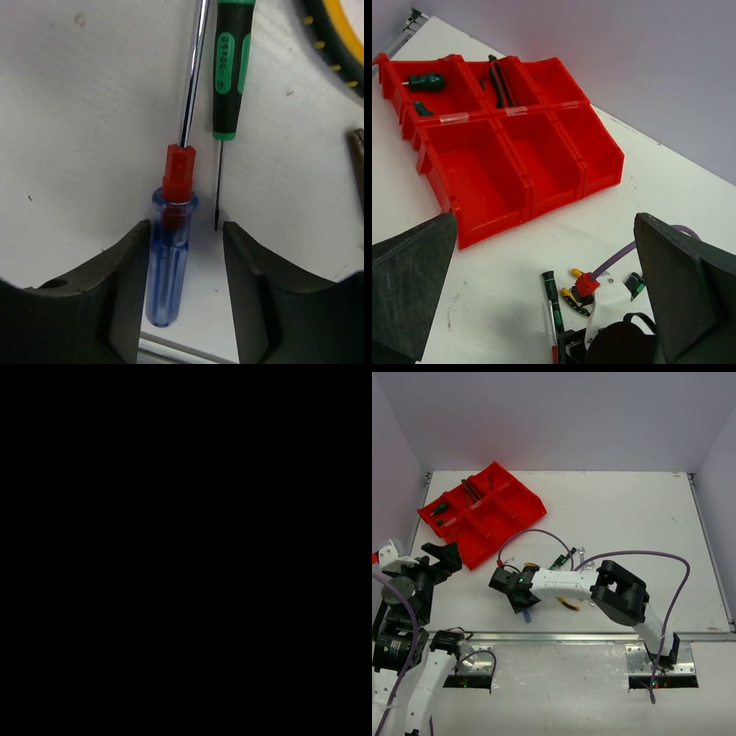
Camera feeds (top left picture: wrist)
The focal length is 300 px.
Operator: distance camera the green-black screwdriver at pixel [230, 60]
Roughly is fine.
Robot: Approximately 11 cm
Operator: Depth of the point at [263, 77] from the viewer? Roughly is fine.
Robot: Approximately 12 cm
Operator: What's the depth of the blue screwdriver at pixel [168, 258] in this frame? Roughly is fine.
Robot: Approximately 14 cm
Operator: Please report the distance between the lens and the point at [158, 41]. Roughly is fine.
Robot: Approximately 11 cm
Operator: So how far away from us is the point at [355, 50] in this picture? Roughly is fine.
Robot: Approximately 10 cm
